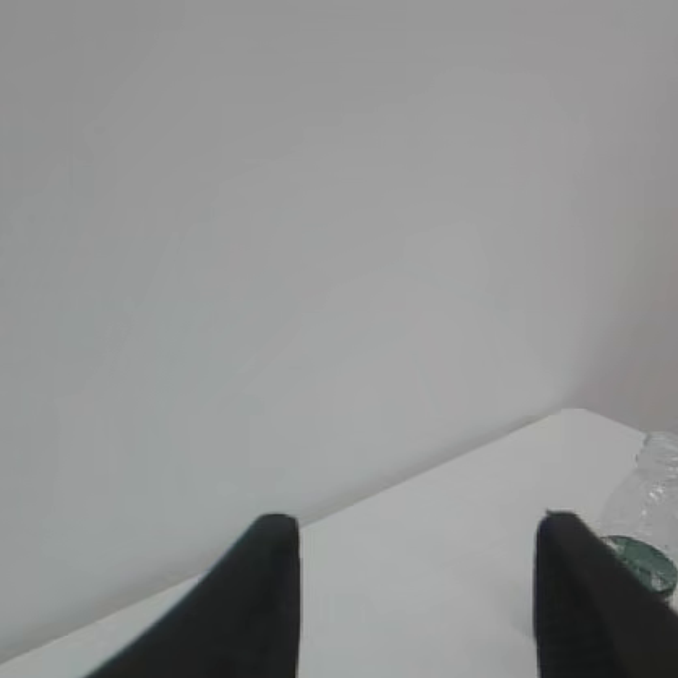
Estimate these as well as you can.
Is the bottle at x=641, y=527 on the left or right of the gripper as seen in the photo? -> right
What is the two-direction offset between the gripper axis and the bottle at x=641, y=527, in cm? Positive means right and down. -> [14.6, 20.9]
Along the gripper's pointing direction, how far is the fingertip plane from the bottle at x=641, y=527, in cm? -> 33.9
